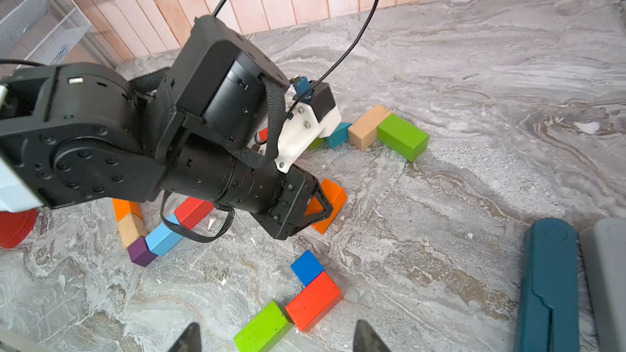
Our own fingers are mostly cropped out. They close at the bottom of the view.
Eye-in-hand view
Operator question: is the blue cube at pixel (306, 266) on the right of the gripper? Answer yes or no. yes
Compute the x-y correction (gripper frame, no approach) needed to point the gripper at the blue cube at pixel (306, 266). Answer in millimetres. 30 millimetres to the right; 130 millimetres down
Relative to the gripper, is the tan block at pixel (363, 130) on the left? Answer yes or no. no
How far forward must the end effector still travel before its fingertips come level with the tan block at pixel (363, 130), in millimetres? 312 millimetres
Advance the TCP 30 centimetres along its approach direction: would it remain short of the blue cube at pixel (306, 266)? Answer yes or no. no
